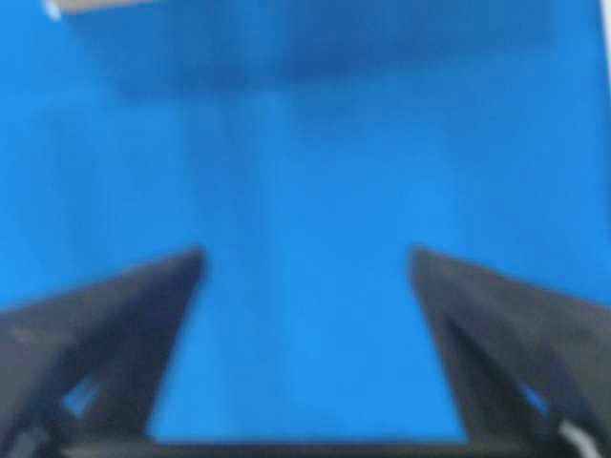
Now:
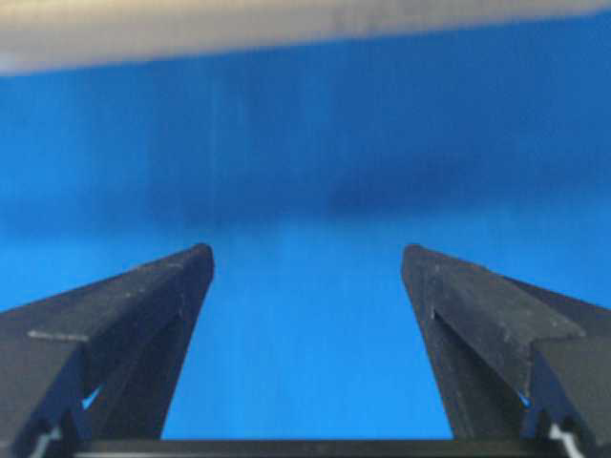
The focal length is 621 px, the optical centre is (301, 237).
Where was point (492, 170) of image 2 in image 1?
[438, 35]
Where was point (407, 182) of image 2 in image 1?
[381, 47]
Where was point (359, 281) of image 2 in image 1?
[353, 117]
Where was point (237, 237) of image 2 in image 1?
[269, 90]
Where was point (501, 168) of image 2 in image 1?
[444, 34]
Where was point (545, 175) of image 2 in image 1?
[475, 37]
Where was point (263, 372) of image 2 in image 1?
[290, 185]
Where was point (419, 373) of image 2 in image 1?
[398, 181]
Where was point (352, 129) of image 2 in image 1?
[343, 13]
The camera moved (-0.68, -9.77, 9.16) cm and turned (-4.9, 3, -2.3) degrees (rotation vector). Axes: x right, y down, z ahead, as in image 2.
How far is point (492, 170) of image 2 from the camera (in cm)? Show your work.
In image 1: (438, 35)
Lens distortion: small
With the camera's turn undone = (438, 35) rotated by (4.9, -3, 2.3) degrees = (417, -18)
Disparity in y = -18 − 170 = -188 px
Pixels from centre = -18 − 237 = -255 px
Depth = (focal length × move down − pixels from centre × move ahead) ÷ disparity = (621 × (-9.77) − (-255) × 9.16) ÷ (-188) = (-6067.17 − (-2335.8)) ÷ (-188) = -3731.37 ÷ (-188) = 19.8 cm
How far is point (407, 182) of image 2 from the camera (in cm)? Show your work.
In image 1: (381, 47)
Lens distortion: small
With the camera's turn undone = (381, 47) rotated by (4.9, -3, 2.3) degrees = (359, -9)
Disparity in y = -9 − 182 = -191 px
Pixels from centre = -9 − 237 = -246 px
Depth = (focal length × move down − pixels from centre × move ahead) ÷ disparity = (621 × (-9.77) − (-246) × 9.16) ÷ (-191) = (-6067.17 − (-2253.36)) ÷ (-191) = -3813.81 ÷ (-191) = 20.0 cm
